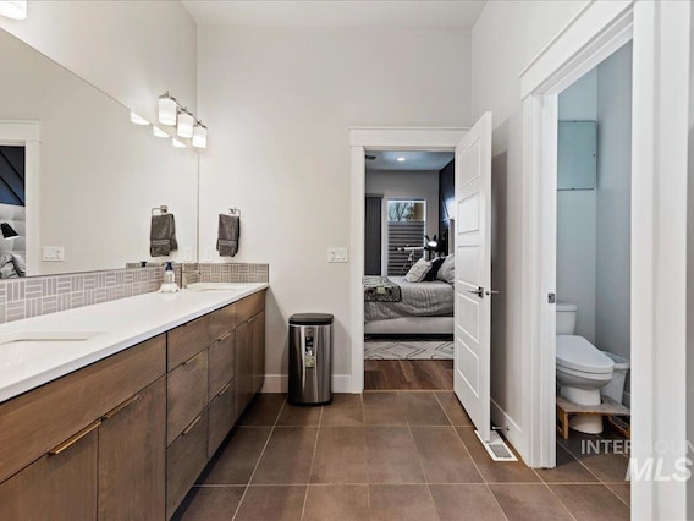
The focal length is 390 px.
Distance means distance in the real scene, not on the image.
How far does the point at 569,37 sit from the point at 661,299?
1.23 meters

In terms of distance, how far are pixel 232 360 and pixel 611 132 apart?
312cm

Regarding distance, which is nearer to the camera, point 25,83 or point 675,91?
point 675,91

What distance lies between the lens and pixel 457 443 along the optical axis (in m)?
2.35

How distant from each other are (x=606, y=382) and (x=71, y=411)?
2.66m

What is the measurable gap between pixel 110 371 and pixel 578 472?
7.45 ft

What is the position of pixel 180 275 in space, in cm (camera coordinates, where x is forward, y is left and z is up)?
(301, 129, -12)

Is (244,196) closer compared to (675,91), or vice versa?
(675,91)

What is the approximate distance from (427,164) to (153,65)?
521 centimetres

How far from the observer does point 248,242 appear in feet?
10.6

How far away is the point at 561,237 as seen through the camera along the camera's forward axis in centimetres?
302

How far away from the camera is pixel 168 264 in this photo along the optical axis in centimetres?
262

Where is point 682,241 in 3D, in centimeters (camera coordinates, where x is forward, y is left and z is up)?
(117, -103, 6)

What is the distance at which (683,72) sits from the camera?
3.85ft

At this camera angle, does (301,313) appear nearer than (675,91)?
No

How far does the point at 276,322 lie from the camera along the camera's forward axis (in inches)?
128

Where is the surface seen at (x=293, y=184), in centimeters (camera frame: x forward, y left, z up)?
(321, 44, 63)

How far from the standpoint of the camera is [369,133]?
10.4ft

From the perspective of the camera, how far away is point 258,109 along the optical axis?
321 centimetres

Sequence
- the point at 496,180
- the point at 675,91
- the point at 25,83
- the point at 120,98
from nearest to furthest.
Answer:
1. the point at 675,91
2. the point at 25,83
3. the point at 120,98
4. the point at 496,180

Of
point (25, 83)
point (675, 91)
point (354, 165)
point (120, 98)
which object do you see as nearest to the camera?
point (675, 91)

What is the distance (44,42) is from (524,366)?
282 centimetres

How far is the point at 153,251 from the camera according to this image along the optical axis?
265cm
